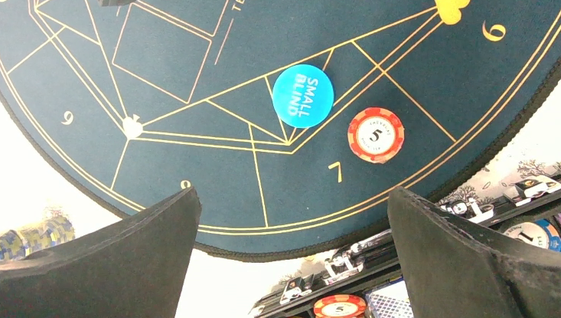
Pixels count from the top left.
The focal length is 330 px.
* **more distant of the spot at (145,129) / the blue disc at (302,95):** The spot at (145,129).
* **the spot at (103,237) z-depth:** 4 inches.
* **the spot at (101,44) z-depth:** 13 inches.
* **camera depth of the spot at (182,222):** 5 inches.
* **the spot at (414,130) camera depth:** 10 inches.
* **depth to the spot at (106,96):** 13 inches.
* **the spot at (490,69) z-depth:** 9 inches.
